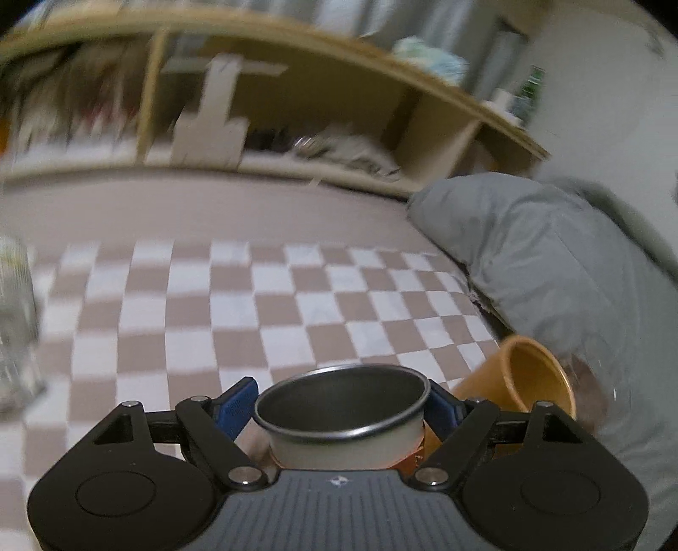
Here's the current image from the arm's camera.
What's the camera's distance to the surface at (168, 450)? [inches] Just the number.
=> 6.5
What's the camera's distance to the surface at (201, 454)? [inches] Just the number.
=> 2.7
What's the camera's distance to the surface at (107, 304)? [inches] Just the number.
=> 8.5
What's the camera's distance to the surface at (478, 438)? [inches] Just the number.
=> 3.0
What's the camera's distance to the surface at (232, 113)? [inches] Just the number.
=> 19.1
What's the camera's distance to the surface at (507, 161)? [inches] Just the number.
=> 33.0
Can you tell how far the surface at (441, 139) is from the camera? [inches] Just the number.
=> 28.2
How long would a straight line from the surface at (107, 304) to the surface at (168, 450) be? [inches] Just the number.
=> 5.4
